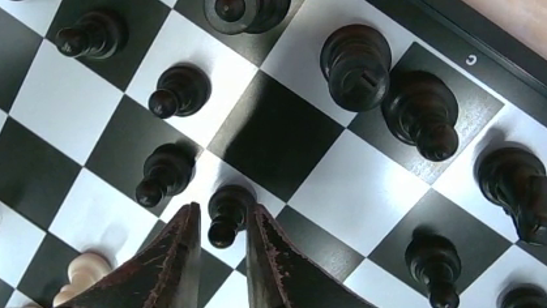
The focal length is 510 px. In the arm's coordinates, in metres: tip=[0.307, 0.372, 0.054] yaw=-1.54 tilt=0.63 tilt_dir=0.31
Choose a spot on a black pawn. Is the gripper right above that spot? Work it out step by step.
Black pawn: pixel (230, 206)
Going straight down, the gripper lands at: (223, 214)
Error right in the picture ≈ 0.001 m
Error up in the picture ≈ 0.000 m
Picture right, in the arm's axes = (cos(yaw), sin(yaw)) = (cos(-1.54), sin(-1.54)) = (0.031, -1.000)
Picture up, in the arm's axes = (-sin(yaw), cos(yaw)) = (1.000, 0.031)
Move = error right × picture right + error up × picture up = 0.001 × (0.031, -1.000) + 0.000 × (1.000, 0.031) = (0.000, -0.001) m
Goal = tip + move = (0.307, 0.372) + (0.000, -0.001) = (0.307, 0.371) m
Distance to move = √(0.000² + (-0.001)²) = 0.001 m
Lined up (within 0.02 m)? 0.001 < 0.02, so yes
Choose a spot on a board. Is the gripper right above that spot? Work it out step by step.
Board: pixel (263, 135)
Going straight down, the gripper lands at: (223, 214)
Error right in the picture ≈ 0.009 m
Error up in the picture ≈ 0.020 m
Picture right, in the arm's axes = (cos(yaw), sin(yaw)) = (cos(-1.54), sin(-1.54)) = (0.031, -1.000)
Picture up, in the arm's axes = (-sin(yaw), cos(yaw)) = (1.000, 0.031)
Move = error right × picture right + error up × picture up = 0.009 × (0.031, -1.000) + 0.020 × (1.000, 0.031) = (0.020, -0.008) m
Goal = tip + move = (0.307, 0.372) + (0.020, -0.008) = (0.327, 0.364) m
Distance to move = √(0.020² + (-0.008)²) = 0.022 m
Lined up (within 0.02 m)? 0.022 ≥ 0.02, so no
